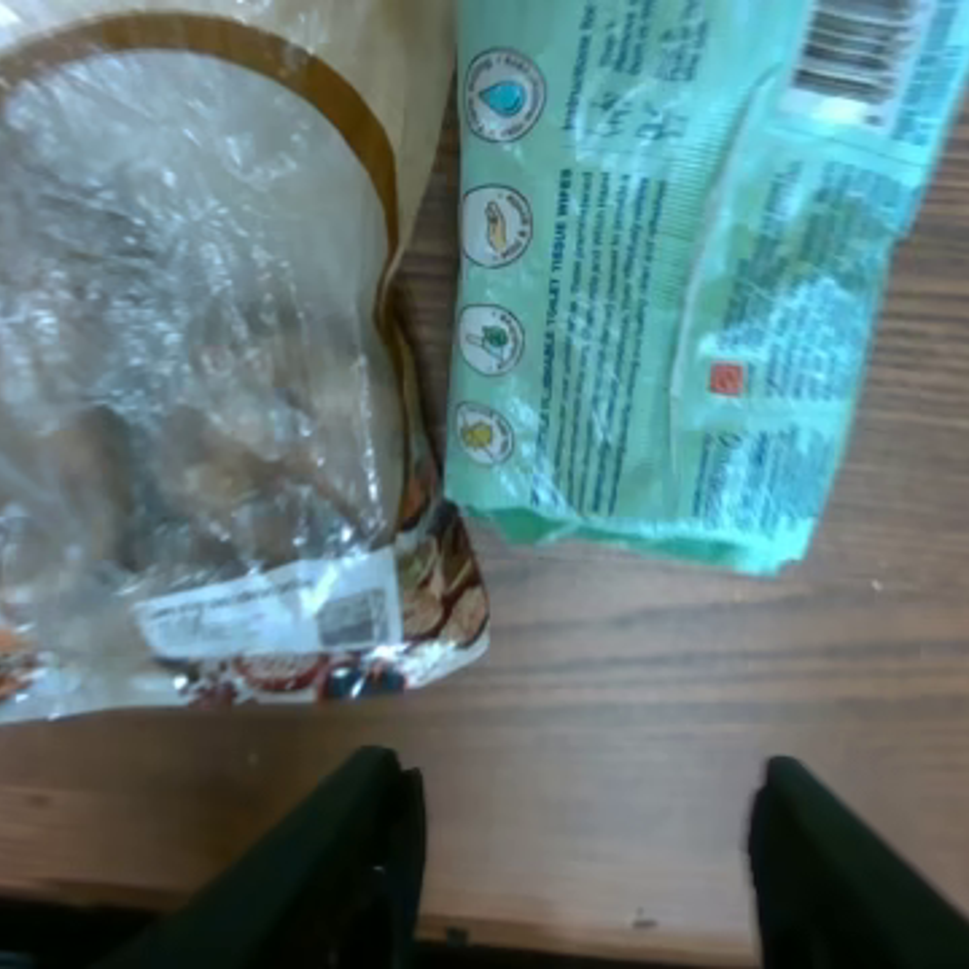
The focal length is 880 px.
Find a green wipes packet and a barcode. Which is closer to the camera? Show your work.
Green wipes packet: at (703, 133), depth ≈ 12.7 cm
Barcode: at (351, 617), depth ≈ 18.6 cm
Depths: 12.7 < 18.6
Closer to the camera: green wipes packet
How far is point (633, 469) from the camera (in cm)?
15.9
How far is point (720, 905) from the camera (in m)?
0.311
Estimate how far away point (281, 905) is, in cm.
6.1
